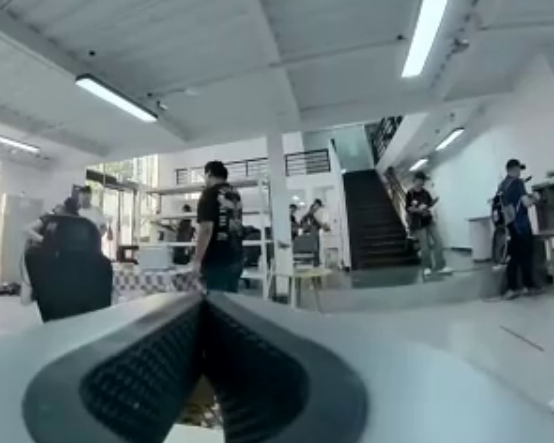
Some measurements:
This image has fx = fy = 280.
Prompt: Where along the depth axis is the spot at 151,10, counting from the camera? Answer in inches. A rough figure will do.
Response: Roughly 66 in from the viewpoint.

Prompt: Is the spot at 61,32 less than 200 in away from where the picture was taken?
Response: yes

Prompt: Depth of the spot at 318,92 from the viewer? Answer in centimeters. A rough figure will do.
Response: It's roughly 348 cm from the lens.

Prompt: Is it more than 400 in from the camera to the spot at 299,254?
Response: no

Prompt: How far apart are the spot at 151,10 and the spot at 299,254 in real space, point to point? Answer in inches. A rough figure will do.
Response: Around 153 in, point to point.

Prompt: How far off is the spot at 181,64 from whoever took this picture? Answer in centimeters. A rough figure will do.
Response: The camera is 250 cm from the spot at 181,64.

